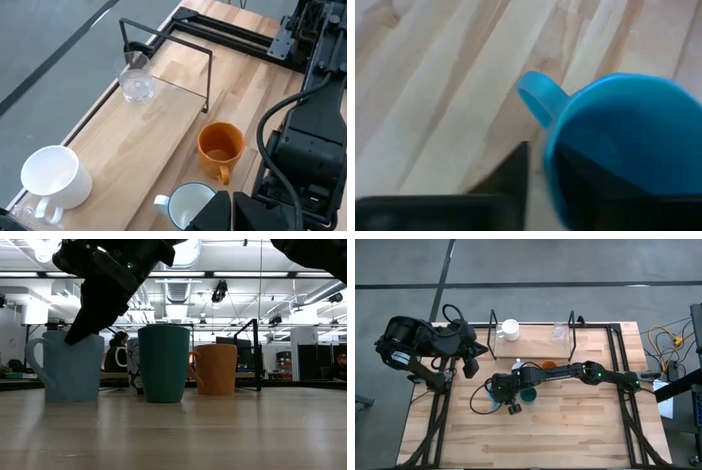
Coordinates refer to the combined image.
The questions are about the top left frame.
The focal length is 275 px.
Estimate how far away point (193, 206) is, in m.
0.45
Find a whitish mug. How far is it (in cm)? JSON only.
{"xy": [187, 206], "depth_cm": 45.1}
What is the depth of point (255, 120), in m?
0.66
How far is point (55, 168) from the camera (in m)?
0.43
